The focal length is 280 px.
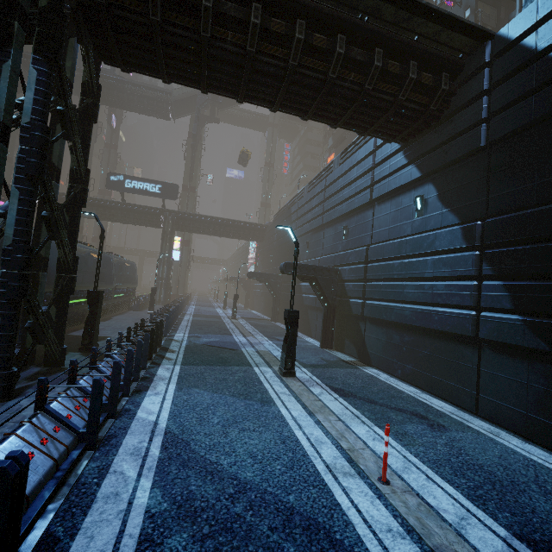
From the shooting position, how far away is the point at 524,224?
7.33 metres

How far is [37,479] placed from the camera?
3.71 metres

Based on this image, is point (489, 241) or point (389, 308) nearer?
point (489, 241)

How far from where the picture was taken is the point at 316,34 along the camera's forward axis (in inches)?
331

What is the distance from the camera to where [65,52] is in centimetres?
923

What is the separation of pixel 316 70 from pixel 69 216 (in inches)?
369

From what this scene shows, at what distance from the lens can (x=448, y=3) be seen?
2744 centimetres

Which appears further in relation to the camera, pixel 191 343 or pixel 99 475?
pixel 191 343

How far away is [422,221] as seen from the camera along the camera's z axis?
11117mm

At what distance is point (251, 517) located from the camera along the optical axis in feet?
12.5

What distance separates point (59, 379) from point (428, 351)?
12119 mm

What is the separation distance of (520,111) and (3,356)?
1477 centimetres

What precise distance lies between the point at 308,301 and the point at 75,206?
15.7 metres

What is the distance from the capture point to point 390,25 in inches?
354

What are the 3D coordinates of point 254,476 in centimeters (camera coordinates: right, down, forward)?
(-36, 340, 468)

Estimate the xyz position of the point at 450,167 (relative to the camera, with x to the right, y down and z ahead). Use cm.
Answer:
(637, -395, 1006)

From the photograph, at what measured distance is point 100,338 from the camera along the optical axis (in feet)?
45.3

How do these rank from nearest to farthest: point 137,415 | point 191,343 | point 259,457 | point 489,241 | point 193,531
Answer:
point 193,531 < point 259,457 < point 137,415 < point 489,241 < point 191,343

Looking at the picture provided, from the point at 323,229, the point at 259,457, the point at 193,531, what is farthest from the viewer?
the point at 323,229

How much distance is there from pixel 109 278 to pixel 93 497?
2113cm

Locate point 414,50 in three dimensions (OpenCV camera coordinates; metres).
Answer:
(4.58, -7.46, 9.12)

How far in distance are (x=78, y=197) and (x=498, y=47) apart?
14.1 meters

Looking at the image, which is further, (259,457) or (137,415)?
(137,415)
